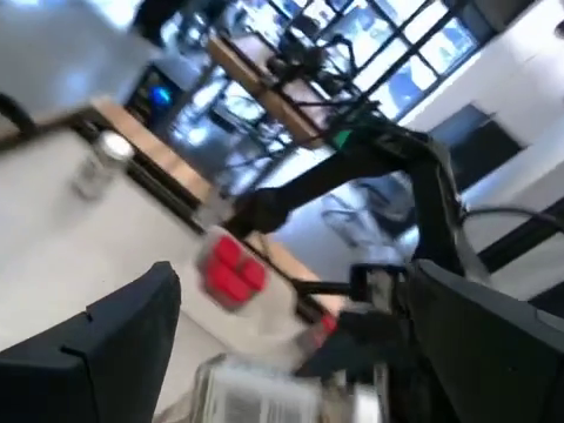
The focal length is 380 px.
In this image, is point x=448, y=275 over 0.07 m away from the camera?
yes
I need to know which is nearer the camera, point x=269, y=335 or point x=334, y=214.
point x=269, y=335
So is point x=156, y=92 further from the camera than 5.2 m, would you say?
no
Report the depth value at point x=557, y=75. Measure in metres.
3.41 m
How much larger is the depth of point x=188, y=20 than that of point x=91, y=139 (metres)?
2.54 m
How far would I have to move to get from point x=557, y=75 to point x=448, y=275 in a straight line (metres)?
4.22 m
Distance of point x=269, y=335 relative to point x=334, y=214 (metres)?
2.41 m
